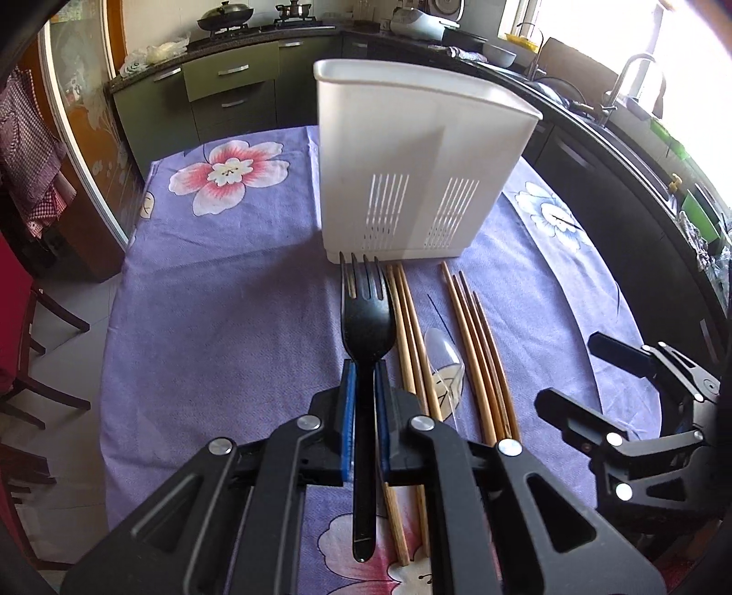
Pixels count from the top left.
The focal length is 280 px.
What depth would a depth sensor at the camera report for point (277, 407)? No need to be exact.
176 millimetres.
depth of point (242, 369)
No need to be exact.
186 millimetres.
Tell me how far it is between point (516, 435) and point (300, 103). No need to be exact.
1749 millimetres.
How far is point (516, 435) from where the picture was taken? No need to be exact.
173 millimetres.
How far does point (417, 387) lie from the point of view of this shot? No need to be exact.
189 millimetres.
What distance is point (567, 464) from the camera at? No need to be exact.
161 millimetres.
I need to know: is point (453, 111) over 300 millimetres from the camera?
Nope.
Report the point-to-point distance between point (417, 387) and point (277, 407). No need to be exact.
99 millimetres.
